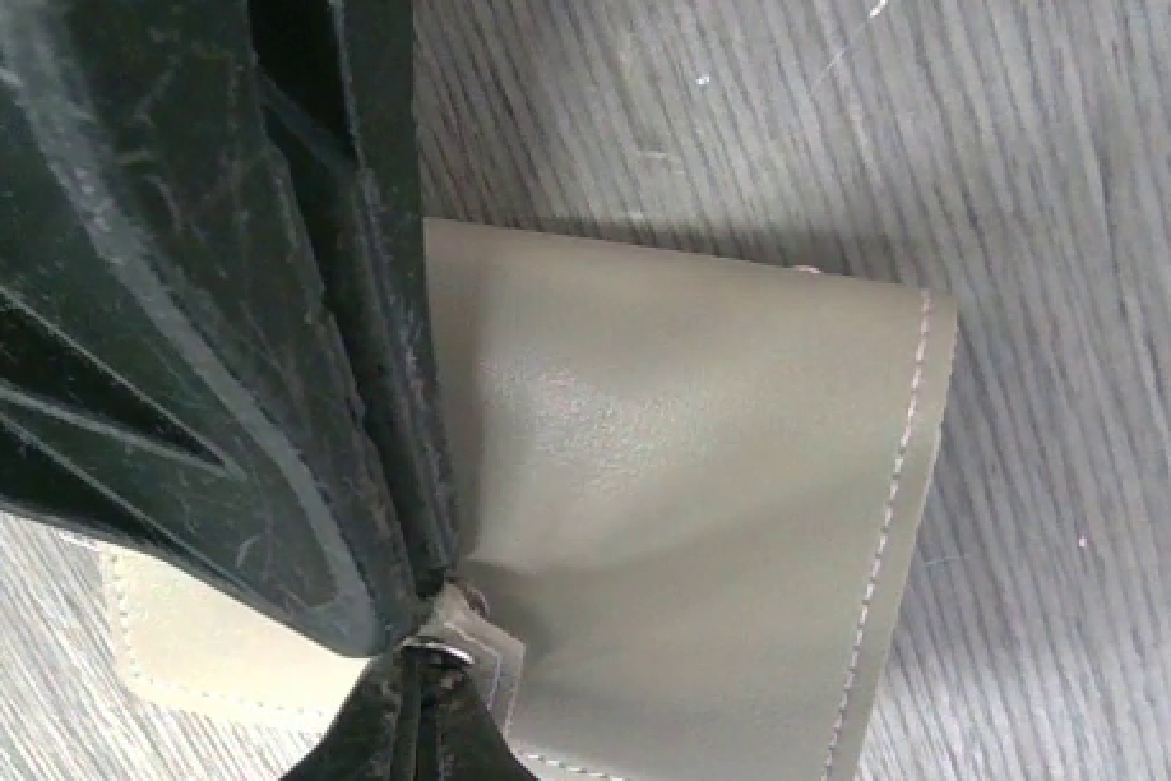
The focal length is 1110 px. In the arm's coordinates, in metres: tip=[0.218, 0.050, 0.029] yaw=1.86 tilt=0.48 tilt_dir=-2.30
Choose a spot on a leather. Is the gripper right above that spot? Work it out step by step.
Leather: at (690, 399)
Where the gripper would land: (464, 598)
Gap right in the picture: about 0.032 m
Gap up in the picture: about 0.045 m
Picture right, in the arm's axes = (cos(yaw), sin(yaw)) = (cos(1.86), sin(1.86)) = (-0.285, 0.958)
Picture up, in the arm's axes = (-sin(yaw), cos(yaw)) = (-0.958, -0.285)
Move = gap right * picture right + gap up * picture up = 0.032 * (-0.285, 0.958) + 0.045 * (-0.958, -0.285) = (-0.052, 0.018) m
New position = tip + move = (0.218, 0.050) + (-0.052, 0.018) = (0.166, 0.068) m
Length of the move = sqrt((-0.052)^2 + 0.018^2) = 0.055 m
Lined up (within 0.02 m)? 0.055 >= 0.02, so no
